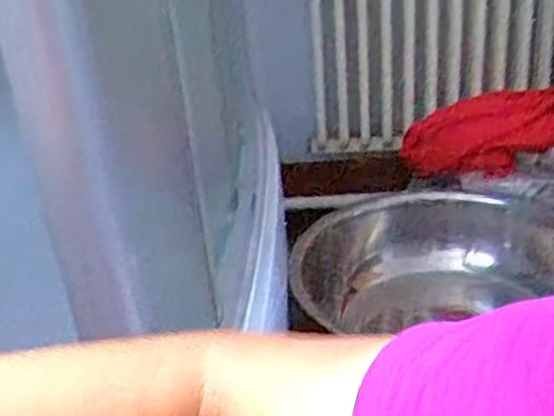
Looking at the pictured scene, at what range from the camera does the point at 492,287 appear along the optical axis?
136.5cm

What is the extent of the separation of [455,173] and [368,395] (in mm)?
1187

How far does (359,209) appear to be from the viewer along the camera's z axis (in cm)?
141.5

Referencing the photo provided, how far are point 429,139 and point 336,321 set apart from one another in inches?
17.77

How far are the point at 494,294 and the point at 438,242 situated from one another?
5.19 inches

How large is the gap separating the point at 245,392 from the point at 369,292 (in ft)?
3.250

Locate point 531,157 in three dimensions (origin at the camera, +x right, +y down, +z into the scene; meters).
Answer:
(0.459, -0.091, 1.407)

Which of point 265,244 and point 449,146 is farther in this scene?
point 449,146

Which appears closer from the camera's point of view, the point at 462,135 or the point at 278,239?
the point at 278,239

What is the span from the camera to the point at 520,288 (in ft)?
4.403

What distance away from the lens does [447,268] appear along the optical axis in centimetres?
139.0

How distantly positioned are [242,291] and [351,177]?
542mm

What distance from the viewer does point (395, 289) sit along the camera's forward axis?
1342 millimetres

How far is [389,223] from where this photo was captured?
54.12 inches

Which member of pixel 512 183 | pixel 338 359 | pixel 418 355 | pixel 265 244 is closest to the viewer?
pixel 418 355

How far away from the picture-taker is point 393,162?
1.624m

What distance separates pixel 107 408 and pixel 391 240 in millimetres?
1031

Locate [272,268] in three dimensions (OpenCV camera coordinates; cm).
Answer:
(-0.8, 9.5, 124.1)

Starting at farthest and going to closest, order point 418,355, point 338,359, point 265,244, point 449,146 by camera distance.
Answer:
point 449,146, point 265,244, point 338,359, point 418,355

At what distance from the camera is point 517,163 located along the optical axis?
1.418m

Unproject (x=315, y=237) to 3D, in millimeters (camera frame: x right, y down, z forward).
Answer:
(65, 49, 1310)

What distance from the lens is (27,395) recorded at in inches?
14.41

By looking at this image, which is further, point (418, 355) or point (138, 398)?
point (138, 398)
